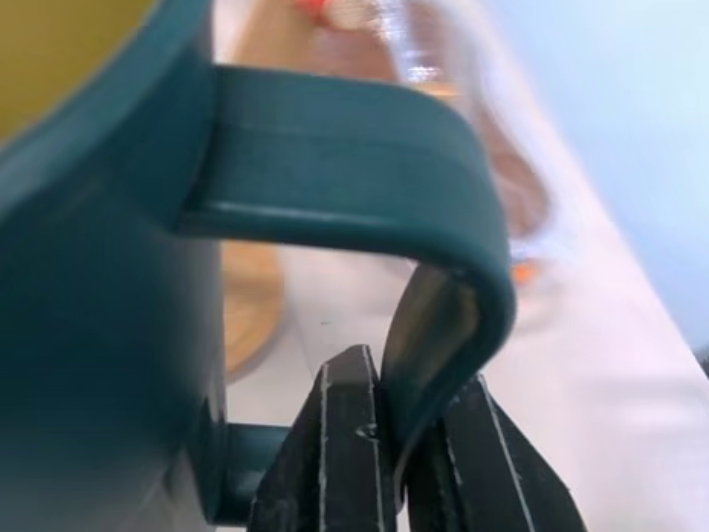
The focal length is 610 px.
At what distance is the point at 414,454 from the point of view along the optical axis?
7.2 cm

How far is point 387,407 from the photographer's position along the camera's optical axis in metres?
0.08

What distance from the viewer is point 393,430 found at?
7.3cm

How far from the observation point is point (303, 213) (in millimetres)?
50

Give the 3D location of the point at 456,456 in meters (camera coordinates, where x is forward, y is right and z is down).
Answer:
(0.064, 0.011, 0.021)

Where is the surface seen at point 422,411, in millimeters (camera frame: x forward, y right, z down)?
(67, 7, 16)

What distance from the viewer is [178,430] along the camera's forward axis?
0.07 meters

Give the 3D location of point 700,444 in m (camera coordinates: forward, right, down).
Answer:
(0.414, 0.236, 0.122)

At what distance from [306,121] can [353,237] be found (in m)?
0.01

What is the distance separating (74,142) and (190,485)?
2.20 inches

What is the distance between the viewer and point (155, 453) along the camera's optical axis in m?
0.07

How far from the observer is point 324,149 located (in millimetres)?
54

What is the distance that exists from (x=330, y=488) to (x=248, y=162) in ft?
0.11

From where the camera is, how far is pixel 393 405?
0.242ft

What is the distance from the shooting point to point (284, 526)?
60 millimetres

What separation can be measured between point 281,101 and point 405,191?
15 millimetres
